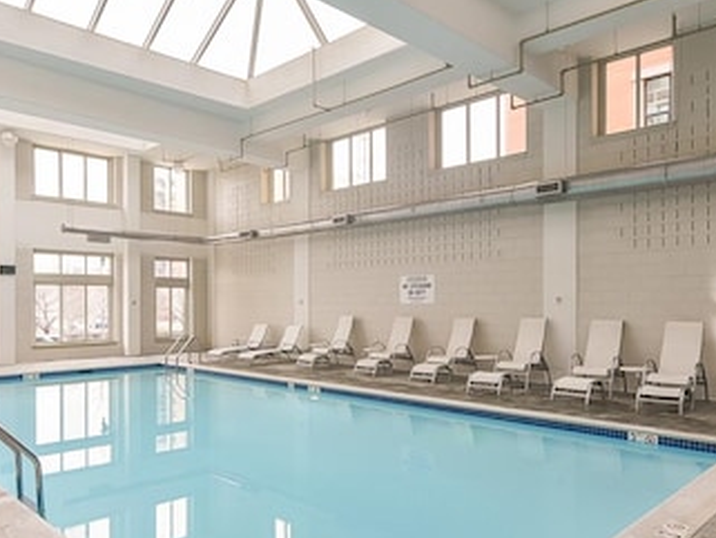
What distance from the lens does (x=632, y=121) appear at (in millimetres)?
8017

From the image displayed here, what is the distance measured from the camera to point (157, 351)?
13.3 meters

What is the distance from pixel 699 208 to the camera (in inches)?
289

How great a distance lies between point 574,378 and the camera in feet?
23.9

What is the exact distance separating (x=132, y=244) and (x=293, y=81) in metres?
6.28

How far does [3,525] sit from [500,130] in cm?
822

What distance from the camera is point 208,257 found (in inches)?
569

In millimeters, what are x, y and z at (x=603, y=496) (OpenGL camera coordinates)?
(1836, -1730, -4541)

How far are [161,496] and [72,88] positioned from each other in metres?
5.70

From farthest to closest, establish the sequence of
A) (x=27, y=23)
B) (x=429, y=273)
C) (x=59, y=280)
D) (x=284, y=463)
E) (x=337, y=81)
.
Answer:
(x=59, y=280)
(x=429, y=273)
(x=337, y=81)
(x=27, y=23)
(x=284, y=463)

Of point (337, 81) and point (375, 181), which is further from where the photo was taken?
point (375, 181)

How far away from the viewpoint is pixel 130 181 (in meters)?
12.9

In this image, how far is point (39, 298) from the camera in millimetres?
11789

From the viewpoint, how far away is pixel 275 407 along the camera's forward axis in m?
8.10

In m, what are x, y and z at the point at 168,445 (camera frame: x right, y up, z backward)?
(-2.03, -1.88, -6.13)

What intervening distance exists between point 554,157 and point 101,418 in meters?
6.99

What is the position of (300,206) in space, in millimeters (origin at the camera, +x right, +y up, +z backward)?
(-1217, 1231, -12148)

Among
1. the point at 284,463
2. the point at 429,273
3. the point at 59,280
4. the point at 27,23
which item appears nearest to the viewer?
the point at 284,463

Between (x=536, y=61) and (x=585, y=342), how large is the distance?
11.9 ft

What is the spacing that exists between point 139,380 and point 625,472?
827cm

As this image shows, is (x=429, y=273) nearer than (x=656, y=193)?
No

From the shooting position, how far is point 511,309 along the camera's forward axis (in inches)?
352
